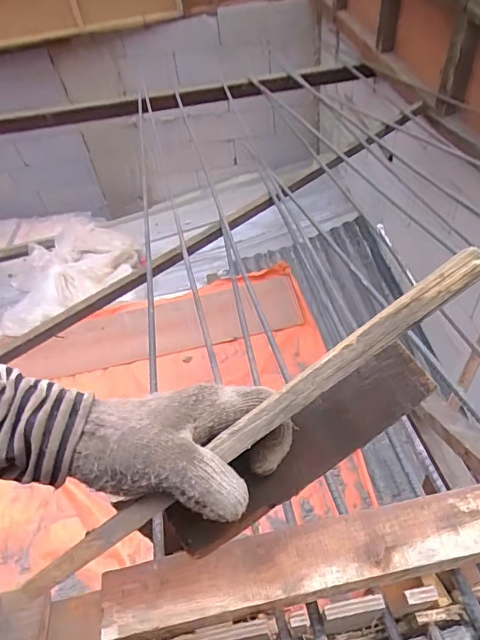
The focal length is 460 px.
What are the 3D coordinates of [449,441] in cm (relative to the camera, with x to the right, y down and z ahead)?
(33.2, 19.3, 71.6)

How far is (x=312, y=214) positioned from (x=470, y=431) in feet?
6.951

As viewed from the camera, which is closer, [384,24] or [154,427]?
[154,427]

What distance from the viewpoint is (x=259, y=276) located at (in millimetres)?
2609

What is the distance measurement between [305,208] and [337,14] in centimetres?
92.2

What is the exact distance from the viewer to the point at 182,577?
40.8 cm

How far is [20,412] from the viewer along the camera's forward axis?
0.889 feet

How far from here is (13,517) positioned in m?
2.105

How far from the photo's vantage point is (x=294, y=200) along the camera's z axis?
262.3 cm

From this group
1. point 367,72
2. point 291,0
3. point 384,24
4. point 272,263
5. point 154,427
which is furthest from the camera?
point 272,263

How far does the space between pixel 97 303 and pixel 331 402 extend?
1.052 meters

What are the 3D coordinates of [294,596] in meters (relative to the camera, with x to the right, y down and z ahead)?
(0.047, 0.240, 0.390)

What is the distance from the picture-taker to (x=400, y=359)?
0.293 meters

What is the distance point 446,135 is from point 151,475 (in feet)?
5.365

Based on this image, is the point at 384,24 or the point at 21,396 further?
the point at 384,24

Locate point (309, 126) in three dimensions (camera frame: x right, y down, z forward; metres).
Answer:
(0.391, -1.074, 2.619)

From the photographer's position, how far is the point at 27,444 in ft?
0.876

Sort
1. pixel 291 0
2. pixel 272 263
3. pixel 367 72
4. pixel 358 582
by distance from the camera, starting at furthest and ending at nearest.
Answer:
pixel 272 263 → pixel 291 0 → pixel 367 72 → pixel 358 582

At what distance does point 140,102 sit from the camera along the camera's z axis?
2.177m

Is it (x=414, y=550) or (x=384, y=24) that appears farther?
(x=384, y=24)

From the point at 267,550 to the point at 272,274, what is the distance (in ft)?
7.335

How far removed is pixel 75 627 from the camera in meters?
0.398

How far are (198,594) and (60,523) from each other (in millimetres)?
1879
